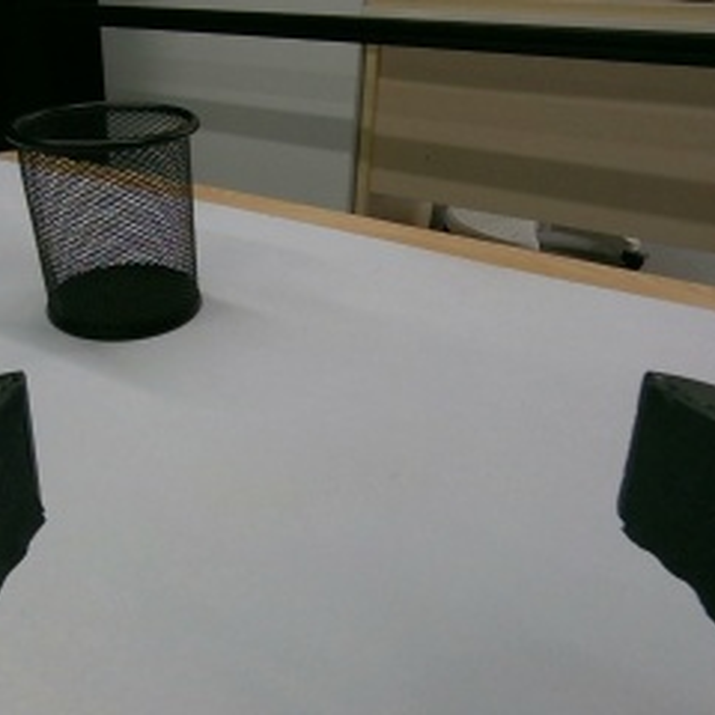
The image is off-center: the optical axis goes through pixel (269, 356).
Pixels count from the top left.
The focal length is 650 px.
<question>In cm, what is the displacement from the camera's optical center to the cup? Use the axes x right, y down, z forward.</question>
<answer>-7.0, -8.6, 27.5</answer>
